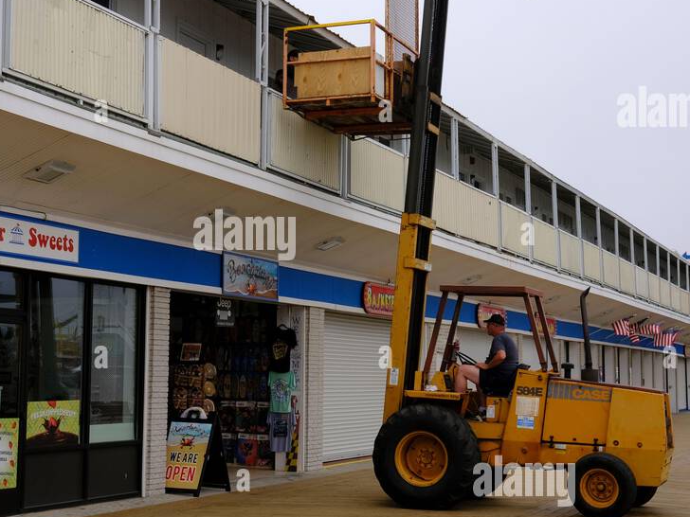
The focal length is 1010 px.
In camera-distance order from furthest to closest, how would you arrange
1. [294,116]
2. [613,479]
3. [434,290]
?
1. [434,290]
2. [294,116]
3. [613,479]

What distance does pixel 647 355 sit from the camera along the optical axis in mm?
45121

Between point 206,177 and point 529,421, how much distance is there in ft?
15.8

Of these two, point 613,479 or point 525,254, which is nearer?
point 613,479

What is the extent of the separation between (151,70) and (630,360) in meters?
34.1

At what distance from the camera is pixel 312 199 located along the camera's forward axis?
14.8 meters

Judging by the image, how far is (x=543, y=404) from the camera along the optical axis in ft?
39.6

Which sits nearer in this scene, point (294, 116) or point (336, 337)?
point (294, 116)

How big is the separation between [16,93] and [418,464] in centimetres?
640

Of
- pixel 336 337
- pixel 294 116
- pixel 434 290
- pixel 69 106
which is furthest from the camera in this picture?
pixel 434 290

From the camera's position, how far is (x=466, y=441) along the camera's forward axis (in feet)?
38.4

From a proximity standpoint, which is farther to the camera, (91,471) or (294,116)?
(294,116)

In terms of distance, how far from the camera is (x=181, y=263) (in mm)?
13699

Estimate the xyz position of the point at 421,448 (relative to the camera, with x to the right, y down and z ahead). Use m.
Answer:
(0.91, 2.28, 12.25)

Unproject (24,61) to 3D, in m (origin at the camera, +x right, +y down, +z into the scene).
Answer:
(-3.04, -1.88, 9.41)

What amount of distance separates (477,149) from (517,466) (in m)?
14.9

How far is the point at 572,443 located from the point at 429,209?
3.57m

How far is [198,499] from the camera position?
42.5 ft

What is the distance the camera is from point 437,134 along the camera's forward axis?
14.0m

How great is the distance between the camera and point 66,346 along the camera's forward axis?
38.3 ft

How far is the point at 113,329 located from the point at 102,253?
40.4 inches

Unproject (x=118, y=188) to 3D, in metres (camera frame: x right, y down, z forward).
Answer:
(-2.63, -0.81, 11.63)

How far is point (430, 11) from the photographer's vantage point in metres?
13.8
